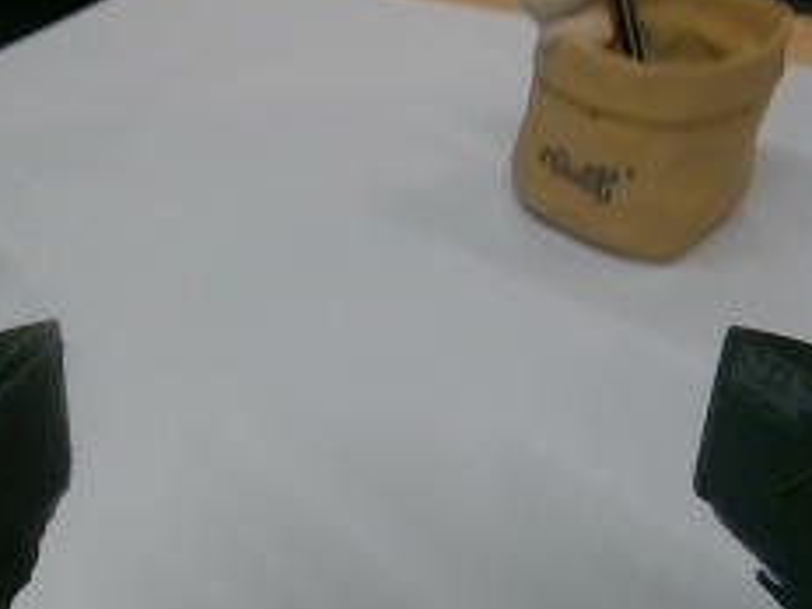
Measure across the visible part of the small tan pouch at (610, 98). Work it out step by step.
True size ~ 7.6 cm
Opposite edges: (533, 75), (754, 141)
Size in pixels = sqrt((754 - 533)**2 + (141 - 75)**2) = 231 px
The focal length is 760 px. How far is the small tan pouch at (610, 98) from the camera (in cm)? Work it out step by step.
Distance = focal length * true size / size in pixels = 760 * 7.6 / 231 = 25.0 cm
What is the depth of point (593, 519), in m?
0.210
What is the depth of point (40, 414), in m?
0.082
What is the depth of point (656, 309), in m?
0.261
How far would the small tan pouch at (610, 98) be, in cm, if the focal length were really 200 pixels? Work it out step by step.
Distance = focal length * true size / size in pixels = 200 * 7.6 / 231 = 6.6 cm
